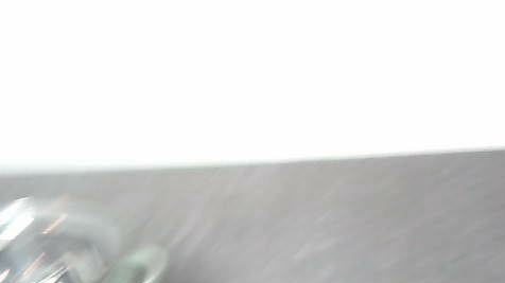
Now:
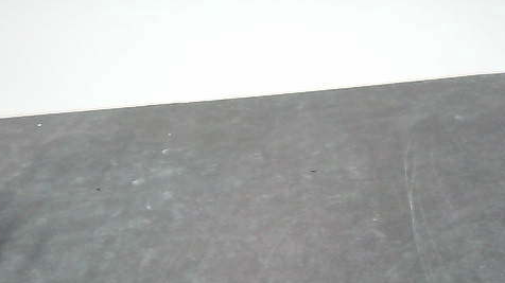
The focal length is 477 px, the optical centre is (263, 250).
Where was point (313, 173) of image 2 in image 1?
[460, 260]
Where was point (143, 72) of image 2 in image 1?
[304, 130]
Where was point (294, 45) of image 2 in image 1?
[448, 109]
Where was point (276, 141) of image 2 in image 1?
[425, 214]
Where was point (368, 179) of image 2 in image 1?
out of view
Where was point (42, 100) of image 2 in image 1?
[218, 150]
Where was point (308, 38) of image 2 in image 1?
[462, 104]
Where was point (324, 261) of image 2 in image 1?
out of view
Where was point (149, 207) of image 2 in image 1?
[315, 282]
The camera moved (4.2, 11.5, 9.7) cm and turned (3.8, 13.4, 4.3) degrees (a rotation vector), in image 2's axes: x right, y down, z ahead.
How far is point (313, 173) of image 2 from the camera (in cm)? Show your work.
Match in image 1: (460, 260)
Lens distortion: small
Without the rotation = (460, 260) rotated by (-3.8, -13.4, -4.3) degrees = (341, 280)
Parallax in y = 280 - 173 = 107 px
Pixels from centre = 280 - 250 = 30 px
Depth = (focal length * move down - pixels from centre * move ahead) / parallax = (477 * 11.5 - 30 * 9.7) / 107 = (5485.5 - 291) / 107 = 5194.5 / 107 = 48.5 cm
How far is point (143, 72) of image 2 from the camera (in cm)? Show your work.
Match in image 1: (304, 130)
Lens distortion: small
Without the rotation = (304, 130) rotated by (-3.8, -13.4, -4.3) degrees = (184, 164)
Parallax in y = 164 - 72 = 92 px
Pixels from centre = 164 - 250 = -86 px
Depth = (focal length * move down - pixels from centre * move ahead) / parallax = (477 * 11.5 - (-86) * 9.7) / 92 = (5485.5 - (-834.2)) / 92 = 6319.7 / 92 = 68.7 cm
